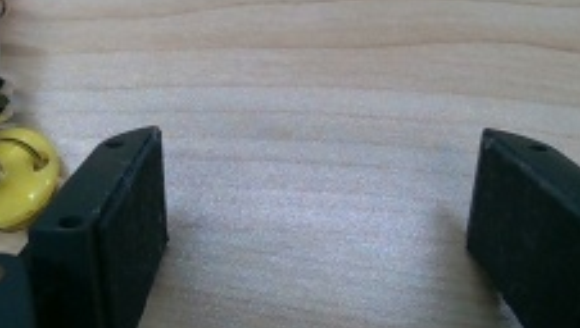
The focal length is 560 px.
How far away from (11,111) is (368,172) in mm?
74

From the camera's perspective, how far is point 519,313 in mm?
81

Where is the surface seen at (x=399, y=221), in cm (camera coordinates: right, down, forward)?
(2.1, 1.1, 11.0)

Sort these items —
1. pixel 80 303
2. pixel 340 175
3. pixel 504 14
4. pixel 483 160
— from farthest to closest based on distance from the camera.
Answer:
1. pixel 504 14
2. pixel 340 175
3. pixel 483 160
4. pixel 80 303

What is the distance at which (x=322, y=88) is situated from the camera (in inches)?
4.88

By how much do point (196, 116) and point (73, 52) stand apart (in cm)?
3.4

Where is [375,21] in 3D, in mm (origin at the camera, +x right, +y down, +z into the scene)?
(20, -34, 134)

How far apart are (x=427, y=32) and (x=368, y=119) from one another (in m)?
0.029

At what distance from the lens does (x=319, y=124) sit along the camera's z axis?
12.0cm

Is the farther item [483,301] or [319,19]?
[319,19]

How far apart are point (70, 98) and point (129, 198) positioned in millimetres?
57

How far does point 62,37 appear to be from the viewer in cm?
12.9

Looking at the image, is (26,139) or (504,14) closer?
(26,139)

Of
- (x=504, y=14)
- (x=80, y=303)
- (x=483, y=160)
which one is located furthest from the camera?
(x=504, y=14)

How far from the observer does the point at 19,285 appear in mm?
61

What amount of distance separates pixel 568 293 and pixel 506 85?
6.6cm

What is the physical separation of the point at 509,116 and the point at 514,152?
0.041 metres

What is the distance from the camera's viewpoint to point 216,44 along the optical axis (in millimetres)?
129

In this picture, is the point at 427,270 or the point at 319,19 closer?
the point at 427,270

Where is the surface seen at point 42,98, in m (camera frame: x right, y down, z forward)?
(-0.054, -0.014, 0.120)

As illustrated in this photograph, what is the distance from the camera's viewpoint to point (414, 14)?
13.5 cm

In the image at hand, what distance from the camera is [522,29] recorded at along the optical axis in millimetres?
134

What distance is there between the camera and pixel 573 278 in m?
0.070
